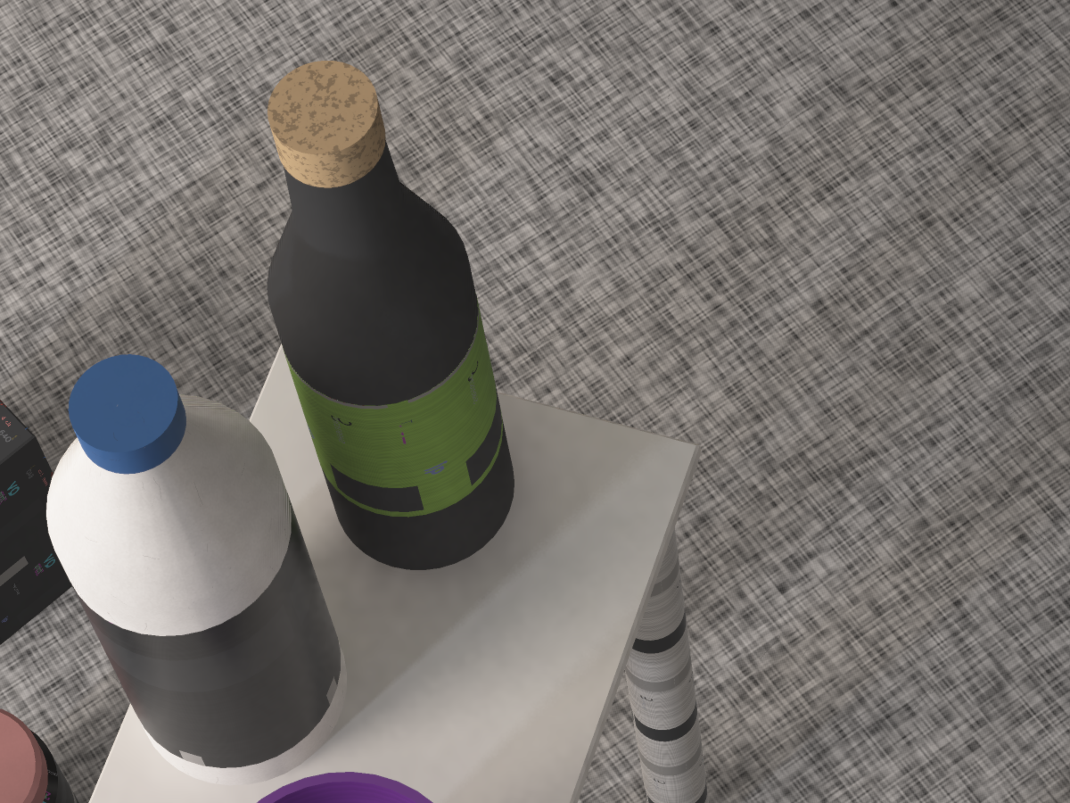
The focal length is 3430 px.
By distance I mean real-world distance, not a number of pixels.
Operator: Compute the norm of the vector from the spot at pixel (344, 574) to the spot at pixel (586, 791). Reply in plain English.
Robot: Approximately 0.30 m.
Operator: Find out if the spot at pixel (542, 798) is farther than 0.82 m from the camera
True or false?
Robot: True.
Operator: I want to know how far the bottle at pixel (382, 334) is from the camera. Reply in plain English.
Robot: 0.98 m or so.
Operator: What distance separates the spot at pixel (624, 458) from the camera? Reply in plain English.
Robot: It's roughly 1.12 m from the lens.
Operator: Guess how far the spot at pixel (605, 734) is from the lens. Reply in plain English.
Robot: About 1.39 m.
